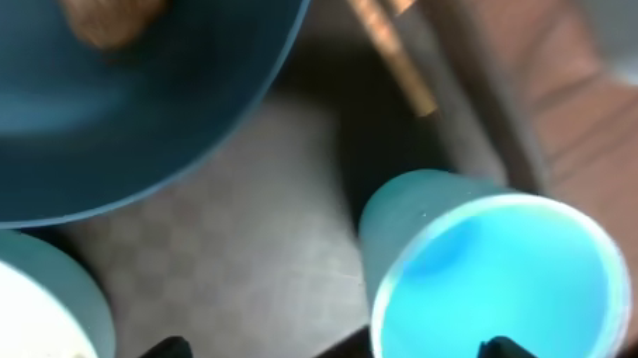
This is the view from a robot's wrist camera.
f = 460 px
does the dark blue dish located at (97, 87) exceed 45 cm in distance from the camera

no

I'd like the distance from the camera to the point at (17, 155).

The point at (17, 155) sits 17.9 cm from the camera.

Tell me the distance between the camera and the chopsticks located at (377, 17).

The z-distance from the camera to the chopsticks located at (377, 17) is 18.6 cm.

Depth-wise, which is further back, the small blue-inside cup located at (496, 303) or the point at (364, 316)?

Between the small blue-inside cup located at (496, 303) and the point at (364, 316), the more distant from the lens is the point at (364, 316).

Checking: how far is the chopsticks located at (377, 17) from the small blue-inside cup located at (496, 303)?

Taking depth into account, the chopsticks located at (377, 17) and the small blue-inside cup located at (496, 303) are 12.6 cm apart.

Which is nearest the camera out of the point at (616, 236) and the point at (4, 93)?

Weighing the point at (616, 236) against the point at (4, 93) for camera distance, the nearer is the point at (4, 93).

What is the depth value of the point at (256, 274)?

The photo places the point at (256, 274) at a depth of 20.9 cm.

